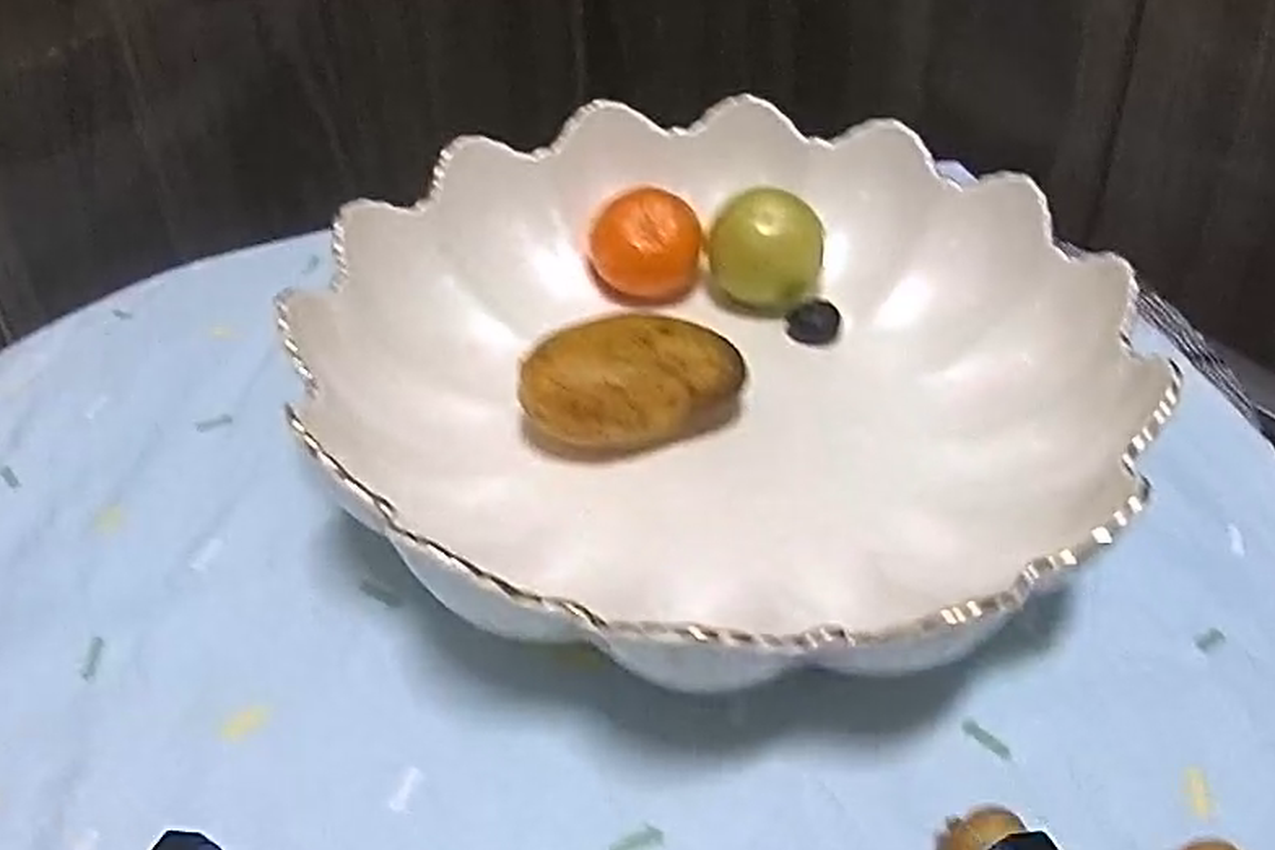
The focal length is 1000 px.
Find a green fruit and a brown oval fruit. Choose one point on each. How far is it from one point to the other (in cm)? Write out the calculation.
Green fruit: pixel (768, 247), depth: about 36.6 cm
Brown oval fruit: pixel (630, 385), depth: about 31.7 cm
Gap across the image: about 8.4 cm
Depth gap = 36.6 - 31.7 = 4.9 cm
Distance = sqrt(gap across the image^2 + depth gap^2) = sqrt(8.4^2 + 4.9^2) = 9.7 cm
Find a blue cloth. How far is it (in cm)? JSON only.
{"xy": [452, 764], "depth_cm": 27.1}
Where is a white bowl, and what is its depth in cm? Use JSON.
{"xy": [1005, 439], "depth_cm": 32.8}
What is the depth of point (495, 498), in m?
0.326
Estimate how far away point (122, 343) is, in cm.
41.2
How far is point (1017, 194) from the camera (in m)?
0.346
